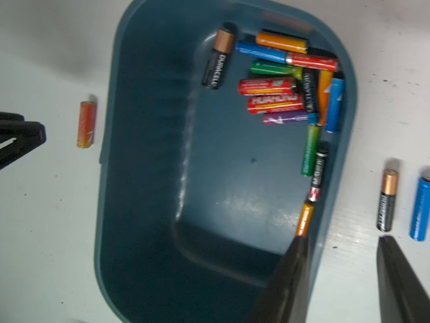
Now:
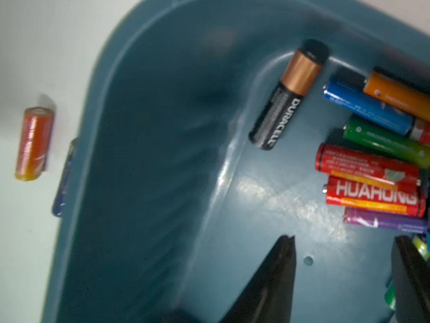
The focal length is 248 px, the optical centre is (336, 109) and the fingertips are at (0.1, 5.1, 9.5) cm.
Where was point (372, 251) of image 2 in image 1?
[284, 140]
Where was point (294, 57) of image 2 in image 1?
[217, 32]
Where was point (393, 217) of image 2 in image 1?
[289, 113]
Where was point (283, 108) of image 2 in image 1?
[215, 61]
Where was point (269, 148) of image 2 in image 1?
[215, 88]
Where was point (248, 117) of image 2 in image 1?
[200, 74]
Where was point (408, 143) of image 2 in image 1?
[286, 66]
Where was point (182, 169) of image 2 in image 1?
[167, 105]
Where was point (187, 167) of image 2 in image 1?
[170, 105]
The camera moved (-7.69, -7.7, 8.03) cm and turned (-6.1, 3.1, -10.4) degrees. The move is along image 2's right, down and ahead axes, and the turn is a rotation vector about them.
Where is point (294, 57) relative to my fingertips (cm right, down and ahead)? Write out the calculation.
Same point in image 1: (217, 32)
Lens distortion: small
Without the rotation = (217, 32) rotated by (6.1, -3.1, 10.4) degrees = (214, -24)
Disparity in y = -24 - 57 = -81 px
Pixels from centre = -24 - 109 = -133 px
Depth = (focal length * move down - pixels from centre * move ahead) / disparity = (248 * (-7.7) - (-133) * 8.03) / (-81) = (-1909.6 - (-1067.99)) / (-81) = -841.61 / (-81) = 10.4 cm
Right of the camera ≈ -1.8 cm
Down from the camera ≈ -2.0 cm
Offset = (right, down, depth) - fingertips = (-1.8, -2.0, 10.4) - (0.1, 5.1, 9.5) = (-1.9, -7.1, 0.9) cm
Would closing now pinch that exact spot? no
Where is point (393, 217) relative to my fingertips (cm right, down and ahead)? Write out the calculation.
Same point in image 1: (289, 113)
Lens distortion: small
Without the rotation = (289, 113) rotated by (6.1, -3.1, 10.4) degrees = (277, 77)
Disparity in y = 77 - 217 = -140 px
Pixels from centre = 77 - 109 = -32 px
Depth = (focal length * move down - pixels from centre * move ahead) / disparity = (248 * (-7.7) - (-32) * 8.03) / (-140) = (-1909.6 - (-256.96)) / (-140) = -1652.64 / (-140) = 11.8 cm
Right of the camera ≈ 2.7 cm
Down from the camera ≈ 4.8 cm
Offset = (right, down, depth) - fingertips = (2.7, 4.8, 11.8) - (0.1, 5.1, 9.5) = (2.6, -0.3, 2.3) cm
Would closing now pinch that exact spot? no
